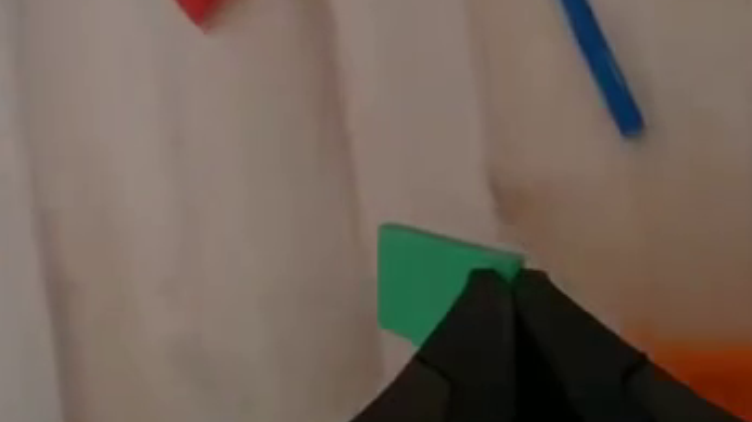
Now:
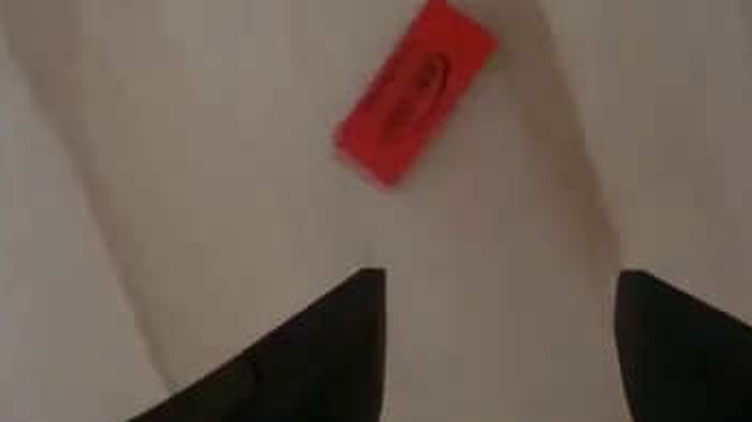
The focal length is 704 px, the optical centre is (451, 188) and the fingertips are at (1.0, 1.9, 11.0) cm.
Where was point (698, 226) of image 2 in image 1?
[402, 93]
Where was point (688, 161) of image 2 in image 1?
[400, 40]
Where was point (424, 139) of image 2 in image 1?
out of view
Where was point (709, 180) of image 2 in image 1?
[413, 56]
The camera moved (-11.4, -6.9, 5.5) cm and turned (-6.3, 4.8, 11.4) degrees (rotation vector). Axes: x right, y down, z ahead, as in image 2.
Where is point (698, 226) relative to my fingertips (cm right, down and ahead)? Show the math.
In image 1: (402, 93)
Lens distortion: small
With the camera's turn undone = (402, 93) rotated by (6.3, -4.8, -11.4) degrees = (315, 30)
Disparity in x = 315 - 698 = -383 px
Pixels from centre = 315 - 451 = -136 px
Depth = (focal length · move right - pixels from centre · move ahead) / disparity = (704 · (-11.4) - (-136) · 5.5) / (-383) = (-8025.6 - (-748)) / (-383) = -7277.6 / (-383) = 19.0 cm
Right of the camera = (x - centre x) · depth / focal length = (698 - 451) · 19.0 / 704 = 6.7 cm
Down from the camera = (y - centre y) · depth / focal length = (226 - 188) · 19.0 / 704 = 1.0 cm
From the fingertips = (right, down, depth) - fingertips = (6.7, 1.0, 19.0) - (1.0, 1.9, 11.0) = (5.7, -0.9, 8.0) cm
Is that point where the fingertips would close? no
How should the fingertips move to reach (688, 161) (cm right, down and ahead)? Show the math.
In image 1: (400, 40)
Lens distortion: small
With the camera's turn undone = (400, 40) rotated by (6.3, -4.8, -11.4) degrees = (301, -25)
Disparity in x = 301 - 688 = -387 px
Pixels from centre = 301 - 451 = -150 px
Depth = (focal length · move right - pixels from centre · move ahead) / disparity = (704 · (-11.4) - (-150) · 5.5) / (-387) = (-8025.6 - (-825)) / (-387) = -7200.6 / (-387) = 18.6 cm
Right of the camera = (x - centre x) · depth / focal length = (688 - 451) · 18.6 / 704 = 6.3 cm
Down from the camera = (y - centre y) · depth / focal length = (161 - 188) · 18.6 / 704 = -0.7 cm
From the fingertips = (right, down, depth) - fingertips = (6.3, -0.7, 18.6) - (1.0, 1.9, 11.0) = (5.3, -2.6, 7.6) cm
Is that point where the fingertips would close? no
